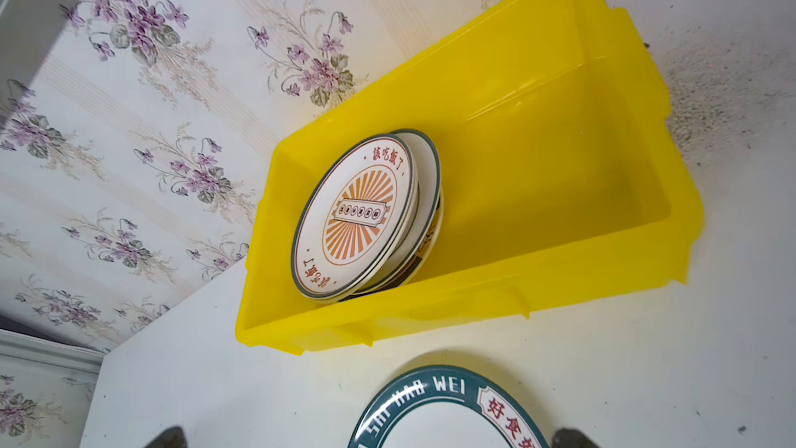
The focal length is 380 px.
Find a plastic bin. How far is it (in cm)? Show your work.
Location: (536, 96)
Edge pixels: (262, 199), (669, 112)
Apparent span = √((669 − 262)² + (199 − 112)²) = 416 px
Actual span ≈ 37.4 cm
Depth = focal length × actual span ÷ apparent span = 380 × 37.4 ÷ 416 = 34.2 cm
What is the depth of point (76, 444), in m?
0.736
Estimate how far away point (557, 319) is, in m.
0.287
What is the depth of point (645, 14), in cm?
35.0
